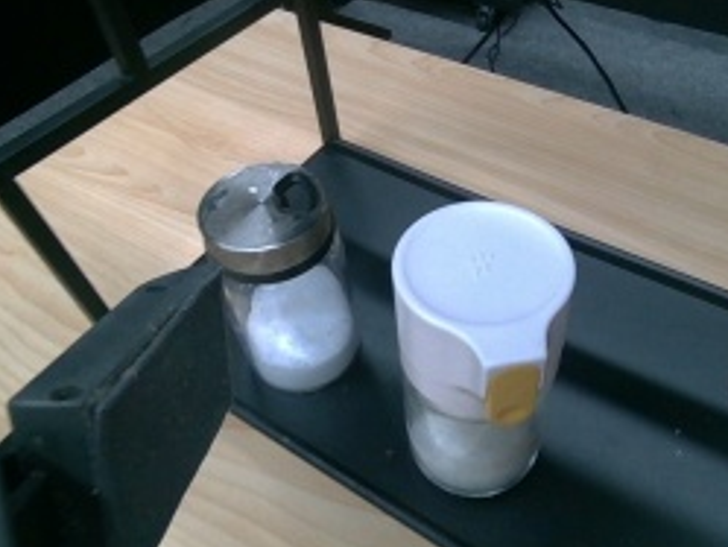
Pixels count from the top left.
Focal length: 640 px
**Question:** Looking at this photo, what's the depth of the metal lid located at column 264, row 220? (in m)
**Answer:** 0.261 m

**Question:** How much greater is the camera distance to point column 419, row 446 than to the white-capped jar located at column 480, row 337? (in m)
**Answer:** 0.083 m

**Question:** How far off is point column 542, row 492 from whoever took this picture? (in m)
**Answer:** 0.282 m

